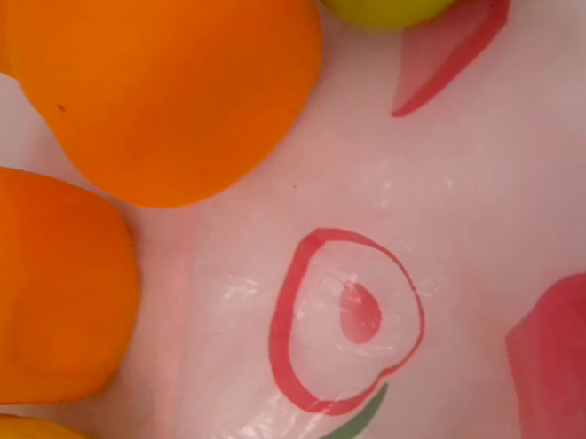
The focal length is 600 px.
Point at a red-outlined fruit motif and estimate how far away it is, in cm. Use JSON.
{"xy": [348, 323], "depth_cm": 16.5}
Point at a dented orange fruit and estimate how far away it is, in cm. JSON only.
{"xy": [4, 267], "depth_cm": 15.8}
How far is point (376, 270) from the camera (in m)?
0.163
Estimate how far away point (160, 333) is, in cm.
18.9
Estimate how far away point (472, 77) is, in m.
0.160
